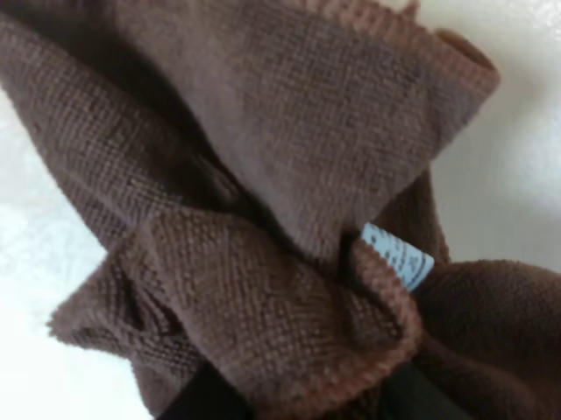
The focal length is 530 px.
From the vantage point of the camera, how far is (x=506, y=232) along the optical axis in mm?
183

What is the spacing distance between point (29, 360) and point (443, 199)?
196 mm

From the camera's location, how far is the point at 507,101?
0.164 meters

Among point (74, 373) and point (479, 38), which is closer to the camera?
point (479, 38)

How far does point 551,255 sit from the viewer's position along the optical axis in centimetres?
18.5

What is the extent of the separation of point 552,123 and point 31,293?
8.19 inches

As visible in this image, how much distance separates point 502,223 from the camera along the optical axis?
0.181 m

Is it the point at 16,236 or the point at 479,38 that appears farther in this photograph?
the point at 16,236

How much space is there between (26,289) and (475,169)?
0.603ft

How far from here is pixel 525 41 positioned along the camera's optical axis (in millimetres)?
155

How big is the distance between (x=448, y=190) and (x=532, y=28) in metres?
0.055

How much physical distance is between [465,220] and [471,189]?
1.1 centimetres

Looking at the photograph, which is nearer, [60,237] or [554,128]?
[554,128]

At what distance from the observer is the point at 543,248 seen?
18.4 cm

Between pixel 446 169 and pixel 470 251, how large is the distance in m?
0.033

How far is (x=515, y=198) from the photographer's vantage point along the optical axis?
177 millimetres

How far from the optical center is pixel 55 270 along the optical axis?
21.8cm

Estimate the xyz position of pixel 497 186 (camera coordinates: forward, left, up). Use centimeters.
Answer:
(17.6, -7.2, 0.9)

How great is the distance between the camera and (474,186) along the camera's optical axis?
0.177 metres

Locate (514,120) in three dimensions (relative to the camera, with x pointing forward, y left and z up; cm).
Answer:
(16.6, -7.3, 2.9)

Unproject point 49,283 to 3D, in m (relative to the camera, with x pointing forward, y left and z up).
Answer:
(0.221, 0.095, -0.029)
